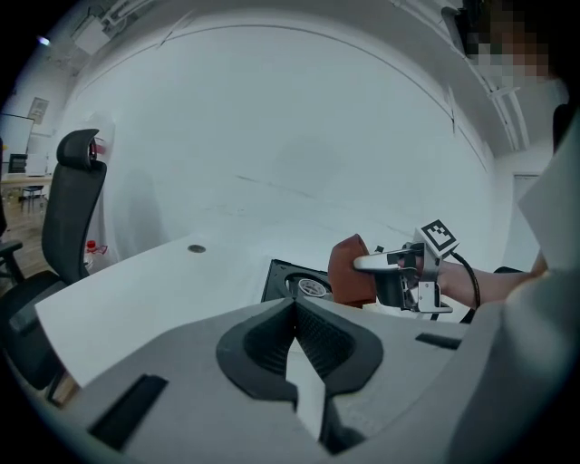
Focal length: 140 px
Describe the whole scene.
A gripper with black ridged jaws points toward a white table against a pale wall, with a flat black object on the table. On the right, a person whose face is pixelated has an arm extended near a second gripper device, which carries a black-and-white square marker and is next to a reddish-brown object. A black office chair stands on the left, with more of the room visible behind it.

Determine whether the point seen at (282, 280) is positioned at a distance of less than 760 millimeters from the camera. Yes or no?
yes

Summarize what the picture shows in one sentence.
A wide-angle view from a gripper shows a white table with a black object on it, a person's arm by another gripper device near a reddish-brown object, and a black office chair to the left.

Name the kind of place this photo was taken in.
An office-like room

